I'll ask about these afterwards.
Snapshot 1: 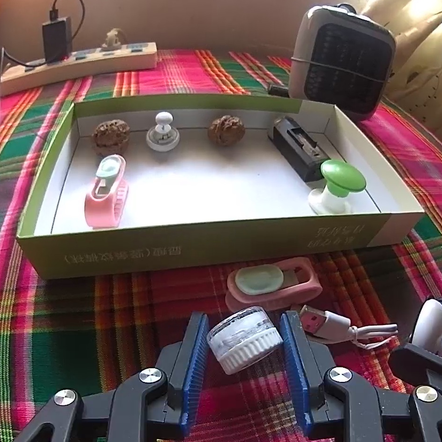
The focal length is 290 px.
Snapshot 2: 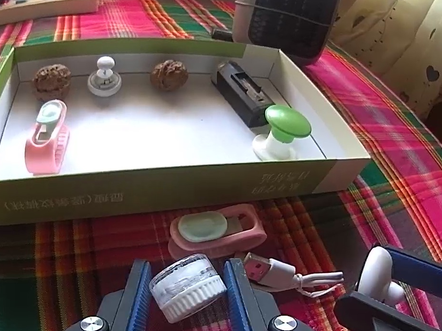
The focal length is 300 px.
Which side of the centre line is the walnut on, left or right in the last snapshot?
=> left
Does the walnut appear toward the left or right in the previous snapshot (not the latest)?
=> left
